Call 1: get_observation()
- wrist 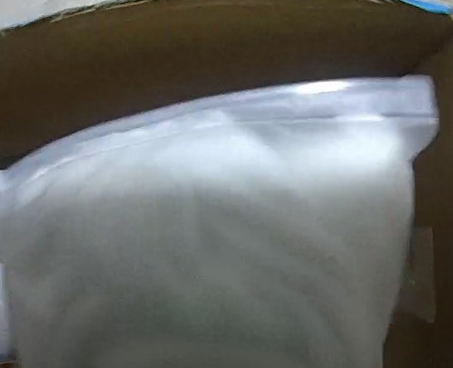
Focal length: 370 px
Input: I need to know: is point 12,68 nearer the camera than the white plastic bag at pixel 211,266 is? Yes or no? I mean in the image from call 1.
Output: no
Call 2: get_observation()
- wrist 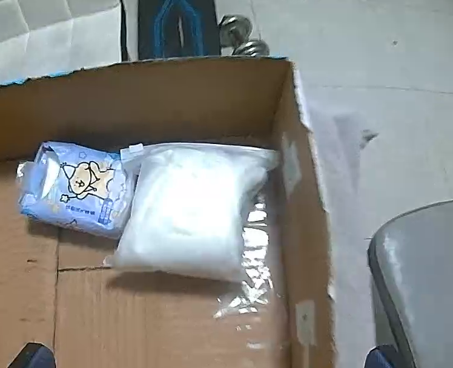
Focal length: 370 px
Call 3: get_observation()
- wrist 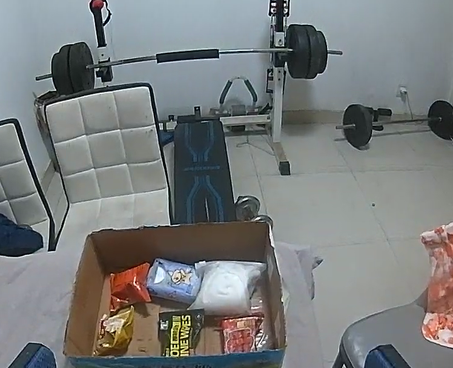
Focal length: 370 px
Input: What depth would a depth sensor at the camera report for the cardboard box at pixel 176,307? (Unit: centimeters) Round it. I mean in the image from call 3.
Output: The distance between the lens and the cardboard box at pixel 176,307 is 66 centimeters.
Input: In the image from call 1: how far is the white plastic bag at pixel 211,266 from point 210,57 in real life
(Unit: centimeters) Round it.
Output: Going straight from point 210,57 to the white plastic bag at pixel 211,266 covers 6 centimeters.
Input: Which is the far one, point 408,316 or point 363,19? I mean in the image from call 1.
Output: Of point 408,316 and point 363,19, the one farther from the camera is point 408,316.
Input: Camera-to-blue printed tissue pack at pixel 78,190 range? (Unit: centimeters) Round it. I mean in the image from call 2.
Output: The depth at the blue printed tissue pack at pixel 78,190 is 30 centimeters.
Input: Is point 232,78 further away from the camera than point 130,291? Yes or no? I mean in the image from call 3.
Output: yes
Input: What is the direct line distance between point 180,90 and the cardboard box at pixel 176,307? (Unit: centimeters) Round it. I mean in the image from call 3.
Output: The 3D distance between point 180,90 and the cardboard box at pixel 176,307 comes to 192 centimeters.
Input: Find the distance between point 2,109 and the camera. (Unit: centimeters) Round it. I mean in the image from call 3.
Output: Seen from the camera, point 2,109 lies at a depth of 168 centimeters.
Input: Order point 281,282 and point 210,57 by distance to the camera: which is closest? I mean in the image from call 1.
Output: The nearer to the camera, of point 281,282 and point 210,57, is point 281,282.
